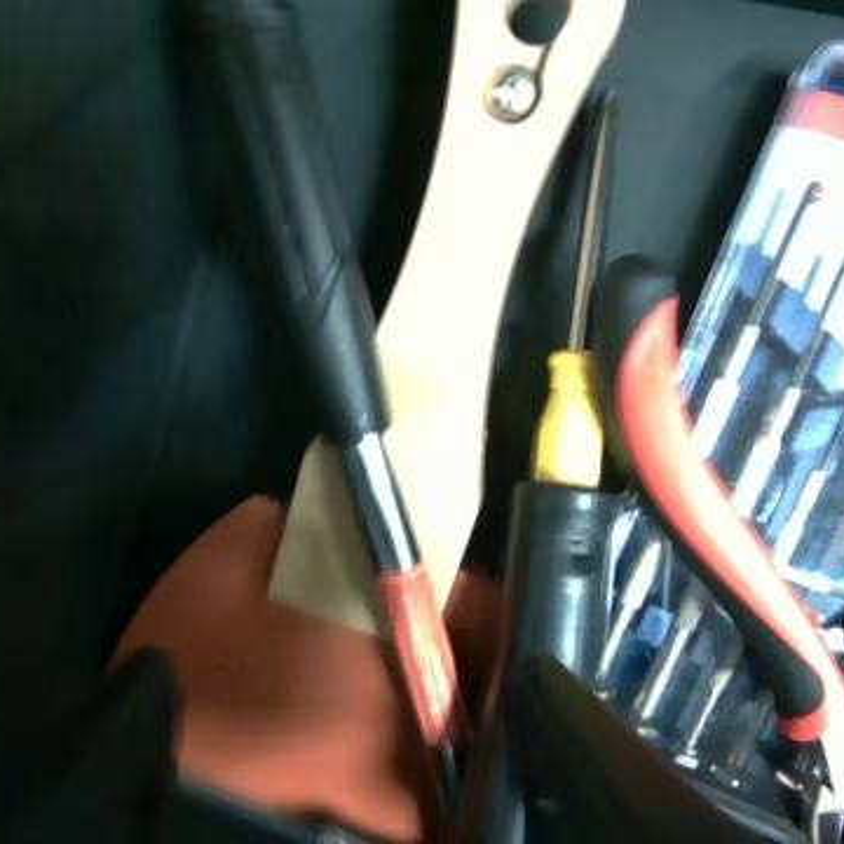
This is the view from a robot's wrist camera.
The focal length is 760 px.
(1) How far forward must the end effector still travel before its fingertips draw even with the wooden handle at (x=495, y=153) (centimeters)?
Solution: 6.9 centimeters
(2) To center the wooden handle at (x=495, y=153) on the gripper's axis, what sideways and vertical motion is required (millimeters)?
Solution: 27 millimeters to the right, 56 millimeters up
